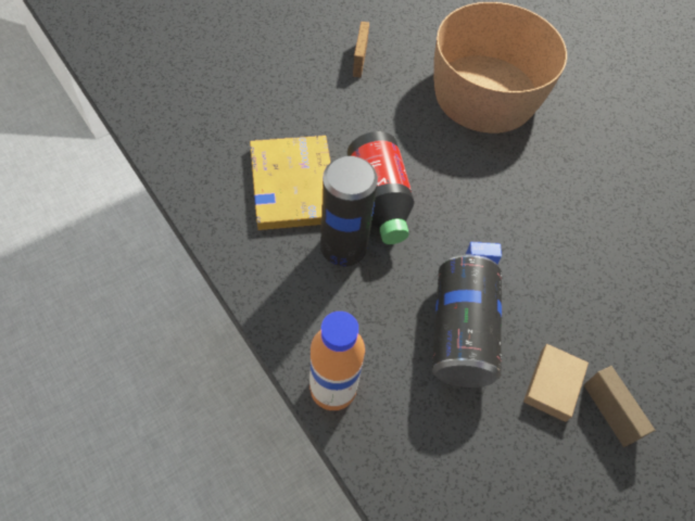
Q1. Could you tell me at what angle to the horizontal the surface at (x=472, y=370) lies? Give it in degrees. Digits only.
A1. 88

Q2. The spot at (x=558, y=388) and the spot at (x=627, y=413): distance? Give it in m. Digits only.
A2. 0.06

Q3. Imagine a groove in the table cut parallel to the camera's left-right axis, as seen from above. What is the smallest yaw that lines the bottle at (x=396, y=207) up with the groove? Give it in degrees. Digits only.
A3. 79

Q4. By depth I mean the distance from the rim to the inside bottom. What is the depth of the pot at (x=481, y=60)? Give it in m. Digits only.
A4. 0.08

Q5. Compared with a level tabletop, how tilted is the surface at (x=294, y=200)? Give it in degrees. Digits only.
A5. 0

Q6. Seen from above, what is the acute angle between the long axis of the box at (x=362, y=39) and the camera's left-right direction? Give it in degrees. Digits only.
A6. 82

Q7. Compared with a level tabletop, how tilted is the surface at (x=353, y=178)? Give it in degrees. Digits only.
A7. 0

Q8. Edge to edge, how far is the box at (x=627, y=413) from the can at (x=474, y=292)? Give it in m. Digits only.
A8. 0.09

